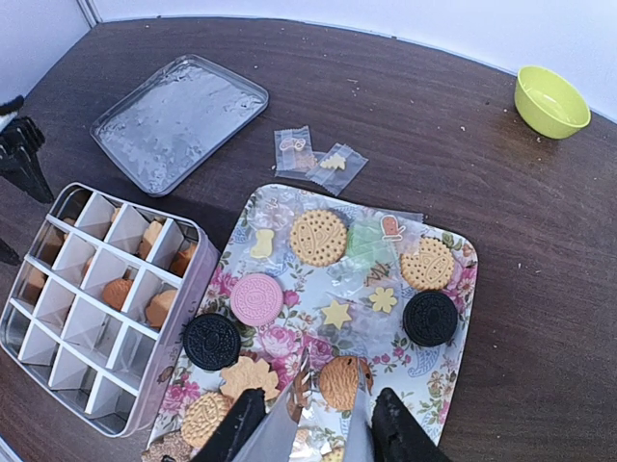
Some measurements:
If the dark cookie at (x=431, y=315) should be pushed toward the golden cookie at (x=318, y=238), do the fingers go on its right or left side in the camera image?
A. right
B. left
A
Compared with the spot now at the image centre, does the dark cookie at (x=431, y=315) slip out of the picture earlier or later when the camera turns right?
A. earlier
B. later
B
